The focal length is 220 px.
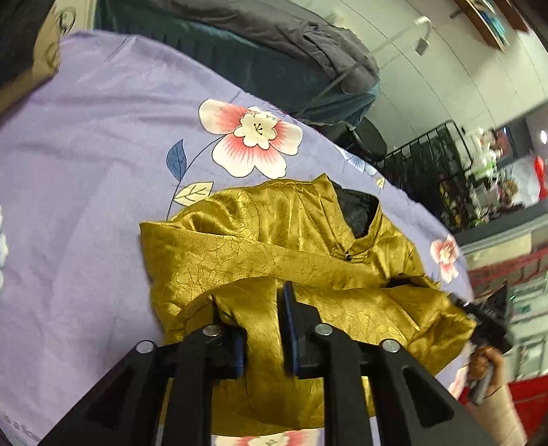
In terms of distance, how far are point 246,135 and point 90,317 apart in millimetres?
321

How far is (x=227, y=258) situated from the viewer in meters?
0.193

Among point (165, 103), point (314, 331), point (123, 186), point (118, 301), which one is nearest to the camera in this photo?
point (314, 331)

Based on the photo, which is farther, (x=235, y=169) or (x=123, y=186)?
(x=235, y=169)

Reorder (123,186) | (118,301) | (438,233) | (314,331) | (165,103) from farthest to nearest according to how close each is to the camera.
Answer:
(438,233) > (165,103) > (123,186) > (118,301) > (314,331)

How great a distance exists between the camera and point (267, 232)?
9.52 inches

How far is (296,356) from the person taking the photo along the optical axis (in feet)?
0.222

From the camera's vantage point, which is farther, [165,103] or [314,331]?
[165,103]

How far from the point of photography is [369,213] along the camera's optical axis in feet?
1.192

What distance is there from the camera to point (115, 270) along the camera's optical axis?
7.18 inches

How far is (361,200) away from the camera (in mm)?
373

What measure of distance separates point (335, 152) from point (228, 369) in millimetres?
430

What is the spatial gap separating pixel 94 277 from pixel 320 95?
2.681 feet

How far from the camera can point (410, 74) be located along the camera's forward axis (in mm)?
917

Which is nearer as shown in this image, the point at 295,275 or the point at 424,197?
the point at 295,275

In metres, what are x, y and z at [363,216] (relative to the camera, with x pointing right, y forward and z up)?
(0.152, 0.355, 0.012)

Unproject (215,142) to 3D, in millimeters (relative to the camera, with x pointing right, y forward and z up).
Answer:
(-82, 295, 116)

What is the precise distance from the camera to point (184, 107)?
0.898ft

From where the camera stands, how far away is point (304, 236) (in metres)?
0.274

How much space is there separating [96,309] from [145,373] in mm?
180

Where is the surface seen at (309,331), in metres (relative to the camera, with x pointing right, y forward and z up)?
(0.014, 0.079, -0.043)

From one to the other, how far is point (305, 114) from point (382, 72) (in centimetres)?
72.3

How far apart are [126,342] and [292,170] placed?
0.330 meters
